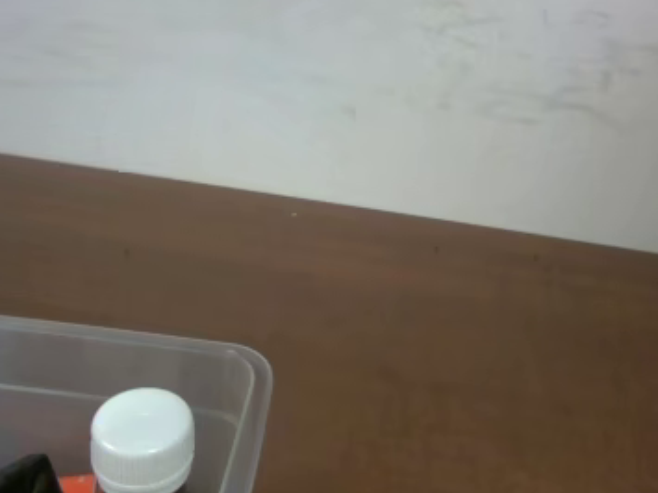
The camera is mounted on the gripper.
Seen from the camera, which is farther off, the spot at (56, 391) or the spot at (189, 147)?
the spot at (189, 147)

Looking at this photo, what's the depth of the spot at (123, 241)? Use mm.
522 millimetres

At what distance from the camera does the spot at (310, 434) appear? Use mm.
337 millimetres

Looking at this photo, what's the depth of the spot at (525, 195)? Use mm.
598 millimetres

